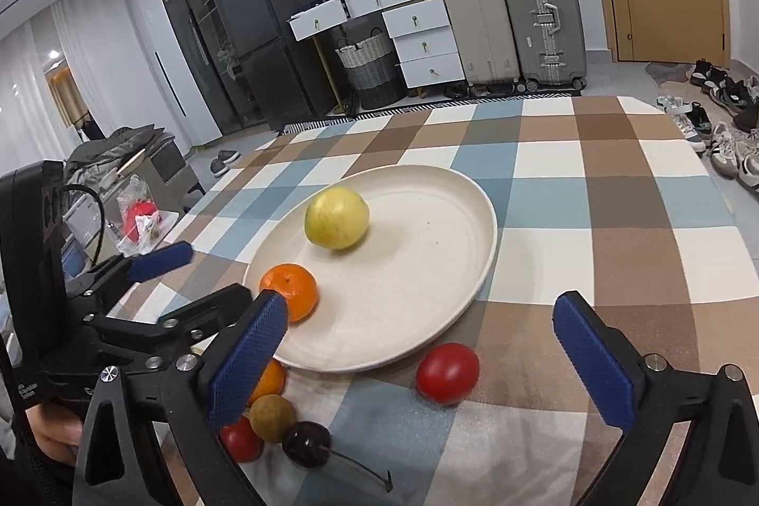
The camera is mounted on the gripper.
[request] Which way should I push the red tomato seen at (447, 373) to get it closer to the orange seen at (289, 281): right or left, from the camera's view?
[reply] left
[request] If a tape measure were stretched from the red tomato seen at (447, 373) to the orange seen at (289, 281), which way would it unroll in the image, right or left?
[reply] left
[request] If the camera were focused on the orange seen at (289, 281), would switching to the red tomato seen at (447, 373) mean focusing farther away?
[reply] no
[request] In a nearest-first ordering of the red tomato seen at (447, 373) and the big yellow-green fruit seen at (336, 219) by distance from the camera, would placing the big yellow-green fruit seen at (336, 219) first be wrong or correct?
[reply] wrong
